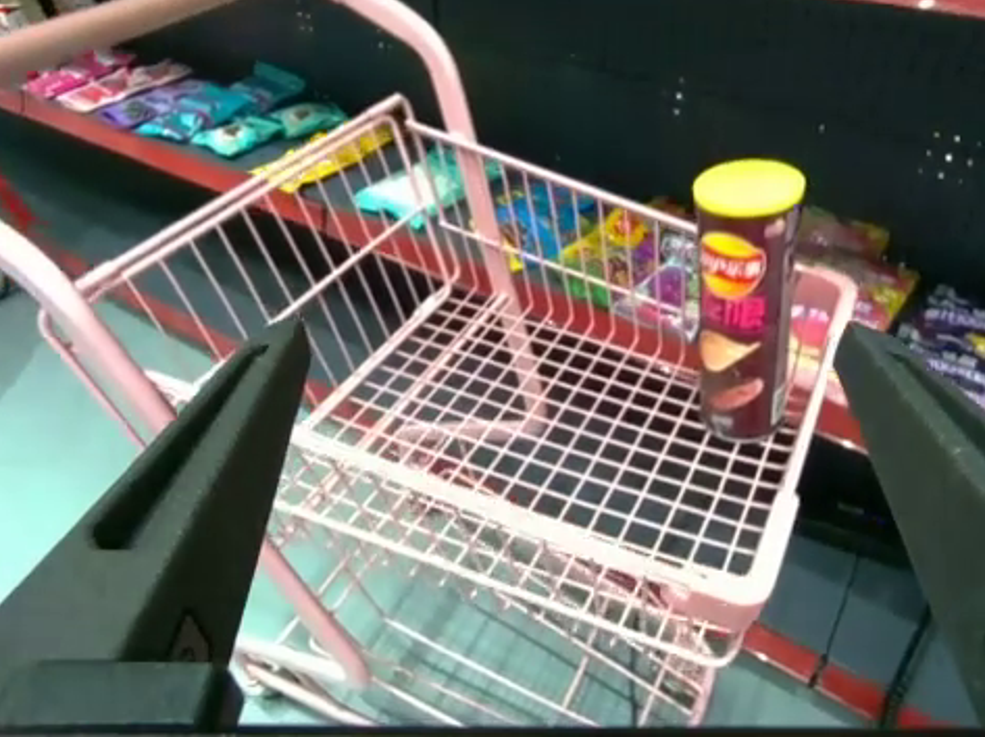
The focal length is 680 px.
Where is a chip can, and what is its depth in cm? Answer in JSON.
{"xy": [748, 298], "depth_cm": 46.0}
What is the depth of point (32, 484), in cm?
132.1
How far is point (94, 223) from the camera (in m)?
1.859
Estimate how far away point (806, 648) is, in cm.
93.0
